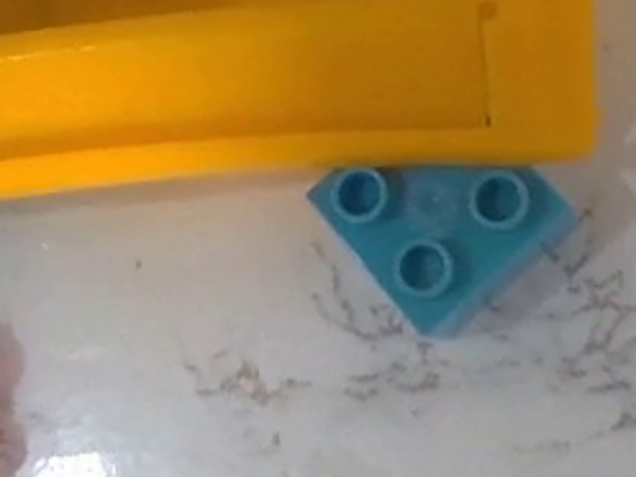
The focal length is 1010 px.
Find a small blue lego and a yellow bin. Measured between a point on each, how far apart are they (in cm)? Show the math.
Small blue lego: at (442, 237), depth ≈ 16.2 cm
Yellow bin: at (185, 50), depth ≈ 15.5 cm
Difference in the image plane ≈ 4.9 cm
Depth difference = 16.2 − 15.5 = 0.7 cm
Distance = √(difference in the image plane² + depth difference²) = √(4.9² + 0.7²) = 4.9 cm
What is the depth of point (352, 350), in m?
0.183
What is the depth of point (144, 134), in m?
0.164
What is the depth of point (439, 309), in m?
0.164
